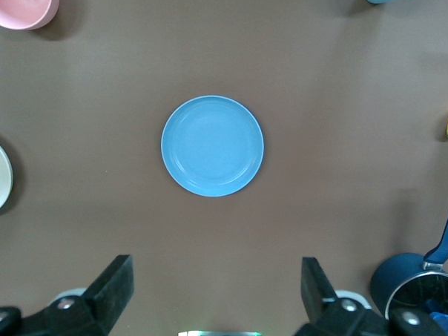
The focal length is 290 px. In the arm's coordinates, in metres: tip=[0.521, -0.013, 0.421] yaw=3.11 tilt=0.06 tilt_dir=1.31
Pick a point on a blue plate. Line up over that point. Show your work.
Blue plate: at (211, 137)
Spot straight below the gripper: (234, 152)
Gap right in the image ≈ -0.044 m
Gap up in the image ≈ 0.031 m
Image right, in the arm's axes = (cos(yaw), sin(yaw)) = (cos(3.11), sin(3.11)) = (-1.000, 0.032)
Image up, in the arm's axes = (-sin(yaw), cos(yaw)) = (-0.032, -1.000)
Move = gap right × image right + gap up × image up = -0.044 × (-1.000, 0.032) + 0.031 × (-0.032, -1.000) = (0.043, -0.032) m
New position = tip + move = (0.521, -0.013) + (0.043, -0.032) = (0.564, -0.045) m
Distance to move = √(0.043² + (-0.032)²) = 0.054 m
Lined up to begin with (within 0.02 m)? 0.054 ≥ 0.02, so no
